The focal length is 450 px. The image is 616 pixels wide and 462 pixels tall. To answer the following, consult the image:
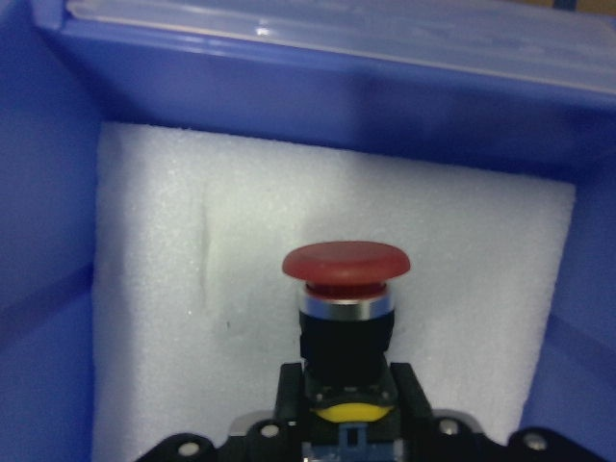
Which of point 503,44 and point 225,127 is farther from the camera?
point 225,127

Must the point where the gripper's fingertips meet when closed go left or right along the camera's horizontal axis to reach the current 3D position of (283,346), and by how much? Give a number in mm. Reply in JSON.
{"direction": "left", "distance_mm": 23}

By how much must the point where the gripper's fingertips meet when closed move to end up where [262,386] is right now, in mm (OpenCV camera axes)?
(-31, 1, 10)

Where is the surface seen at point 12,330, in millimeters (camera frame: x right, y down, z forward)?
(-81, 27, 121)

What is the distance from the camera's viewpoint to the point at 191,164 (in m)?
0.157

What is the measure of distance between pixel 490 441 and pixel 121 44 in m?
0.140

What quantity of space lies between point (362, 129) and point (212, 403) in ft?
0.379

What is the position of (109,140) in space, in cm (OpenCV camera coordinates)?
(-7.0, -3.2, 15.5)

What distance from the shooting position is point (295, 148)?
0.521 feet

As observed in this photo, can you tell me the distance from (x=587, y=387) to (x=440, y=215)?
76 mm

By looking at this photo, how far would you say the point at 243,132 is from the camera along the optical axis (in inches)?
6.22

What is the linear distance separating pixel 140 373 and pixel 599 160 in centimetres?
18.1

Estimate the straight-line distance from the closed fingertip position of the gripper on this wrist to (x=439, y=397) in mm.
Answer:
42

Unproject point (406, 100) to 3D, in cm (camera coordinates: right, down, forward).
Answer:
(2.8, -3.9, 13.1)

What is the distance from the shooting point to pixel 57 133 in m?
0.130

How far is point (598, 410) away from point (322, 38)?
5.69 inches

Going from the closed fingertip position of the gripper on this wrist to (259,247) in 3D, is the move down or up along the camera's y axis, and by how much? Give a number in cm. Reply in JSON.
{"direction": "up", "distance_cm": 5.2}

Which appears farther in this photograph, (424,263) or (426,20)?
(424,263)

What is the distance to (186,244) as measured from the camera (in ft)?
0.527

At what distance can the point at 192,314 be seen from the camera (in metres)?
0.164

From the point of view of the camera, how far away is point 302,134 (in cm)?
15.5

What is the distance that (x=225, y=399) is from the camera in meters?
0.170

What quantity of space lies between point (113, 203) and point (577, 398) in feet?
0.578

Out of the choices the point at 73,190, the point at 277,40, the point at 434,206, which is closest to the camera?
the point at 277,40

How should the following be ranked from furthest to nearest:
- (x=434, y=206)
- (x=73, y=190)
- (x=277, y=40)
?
(x=434, y=206)
(x=73, y=190)
(x=277, y=40)

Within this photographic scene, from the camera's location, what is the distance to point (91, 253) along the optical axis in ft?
0.524
